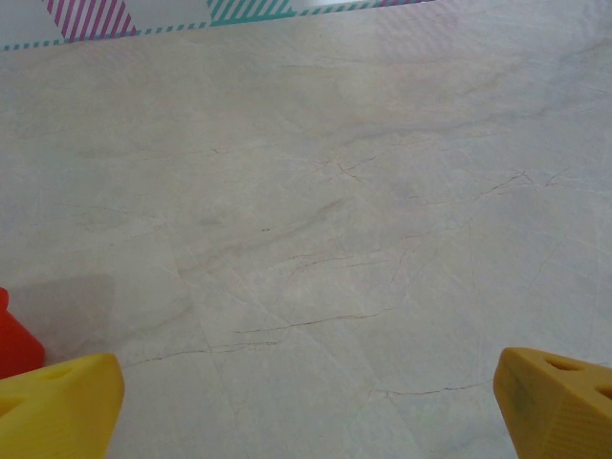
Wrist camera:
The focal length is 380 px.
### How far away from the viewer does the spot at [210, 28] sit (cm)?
about 37.5 cm

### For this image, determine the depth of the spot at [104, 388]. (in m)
about 0.087 m

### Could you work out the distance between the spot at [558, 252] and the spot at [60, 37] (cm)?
about 51.9 cm

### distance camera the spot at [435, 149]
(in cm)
about 22.7 cm

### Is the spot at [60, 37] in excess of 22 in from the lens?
no

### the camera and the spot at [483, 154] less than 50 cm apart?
yes

